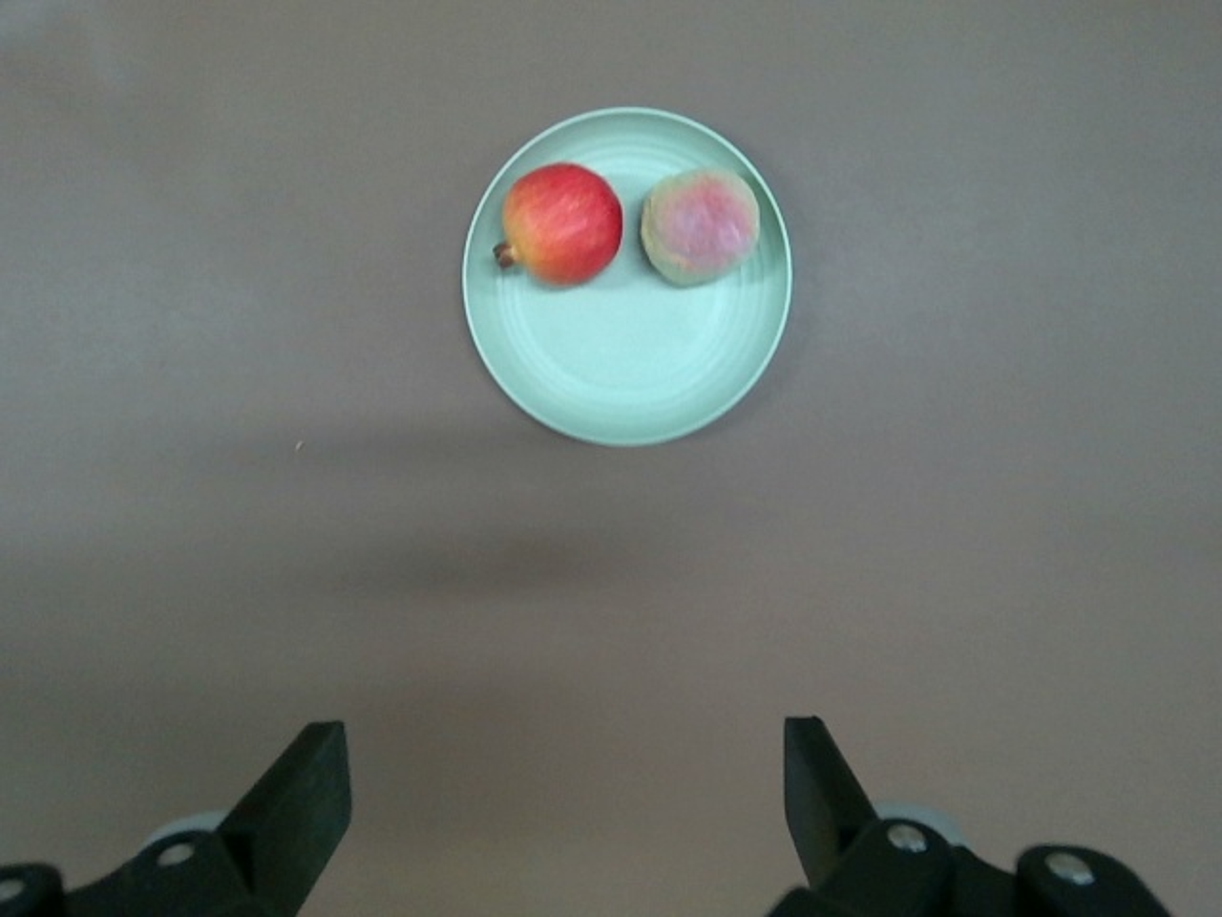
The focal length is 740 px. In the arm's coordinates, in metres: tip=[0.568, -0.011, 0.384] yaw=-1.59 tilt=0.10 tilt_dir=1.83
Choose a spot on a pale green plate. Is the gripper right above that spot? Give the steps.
Pale green plate: pixel (625, 358)
Where the gripper would land: (645, 467)
Error right in the picture ≈ -0.014 m
Error up in the picture ≈ 0.080 m
Picture right, in the arm's axes = (cos(yaw), sin(yaw)) = (cos(-1.59), sin(-1.59)) = (-0.019, -1.000)
Picture up, in the arm's axes = (-sin(yaw), cos(yaw)) = (1.000, -0.019)
Move = error right × picture right + error up × picture up = -0.014 × (-0.019, -1.000) + 0.080 × (1.000, -0.019) = (0.080, 0.012) m
Target = tip + move = (0.568, -0.011) + (0.080, 0.012) = (0.648, 0.001) m
Length of the move = √(0.080² + 0.012²) = 0.081 m
Lined up (within 0.02 m)? 0.081 ≥ 0.02, so no
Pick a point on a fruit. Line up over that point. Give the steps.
Fruit: pixel (562, 214)
Where the gripper would land: (645, 467)
Error right in the picture ≈ -0.048 m
Error up in the picture ≈ 0.170 m
Picture right, in the arm's axes = (cos(yaw), sin(yaw)) = (cos(-1.59), sin(-1.59)) = (-0.019, -1.000)
Picture up, in the arm's axes = (-sin(yaw), cos(yaw)) = (1.000, -0.019)
Move = error right × picture right + error up × picture up = -0.048 × (-0.019, -1.000) + 0.170 × (1.000, -0.019) = (0.171, 0.045) m
Target = tip + move = (0.568, -0.011) + (0.171, 0.045) = (0.739, 0.034) m
Length of the move = √(0.171² + 0.045²) = 0.177 m
Lined up before moving (within 0.02 m)? 0.177 ≥ 0.02, so no
